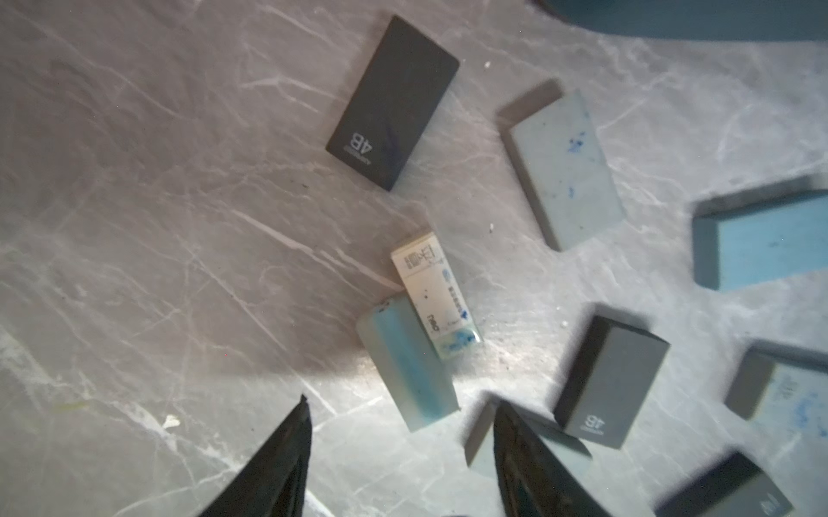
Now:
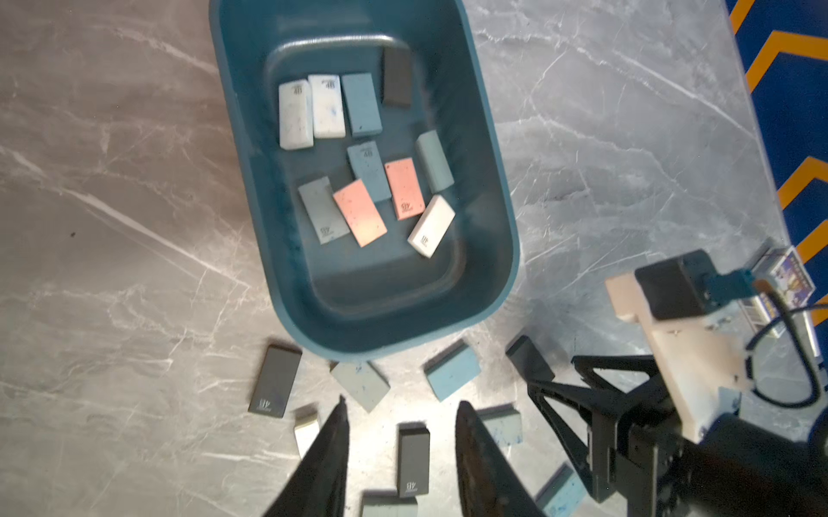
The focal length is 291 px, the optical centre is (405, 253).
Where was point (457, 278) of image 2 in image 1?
out of view
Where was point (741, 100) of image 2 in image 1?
out of view
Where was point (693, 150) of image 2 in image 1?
out of view
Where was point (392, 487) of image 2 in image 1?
[545, 410]
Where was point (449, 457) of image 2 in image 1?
[669, 404]
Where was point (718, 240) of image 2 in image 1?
out of view
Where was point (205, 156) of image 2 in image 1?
out of view
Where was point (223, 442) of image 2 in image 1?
[272, 204]
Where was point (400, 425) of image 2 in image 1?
[597, 308]
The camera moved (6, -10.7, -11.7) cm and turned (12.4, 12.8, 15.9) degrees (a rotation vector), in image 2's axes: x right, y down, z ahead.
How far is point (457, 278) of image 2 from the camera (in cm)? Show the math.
Same point in image 1: out of view, so can't triangulate
Estimated depth: about 25.3 cm
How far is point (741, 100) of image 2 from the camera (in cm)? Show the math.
Same point in image 1: out of view, so can't triangulate
Estimated depth: about 36.5 cm
